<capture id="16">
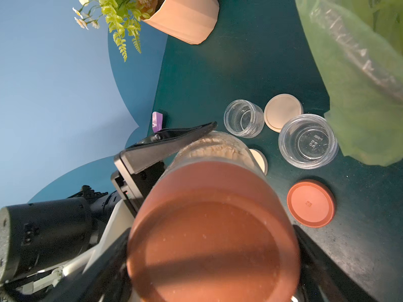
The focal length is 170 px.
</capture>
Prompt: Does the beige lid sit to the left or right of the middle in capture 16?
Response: right

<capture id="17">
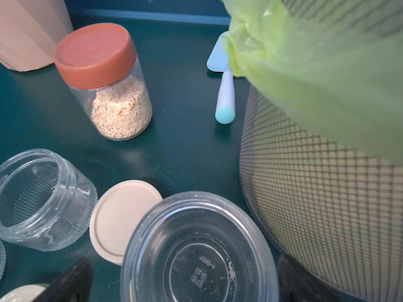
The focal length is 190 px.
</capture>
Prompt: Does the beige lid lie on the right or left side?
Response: left

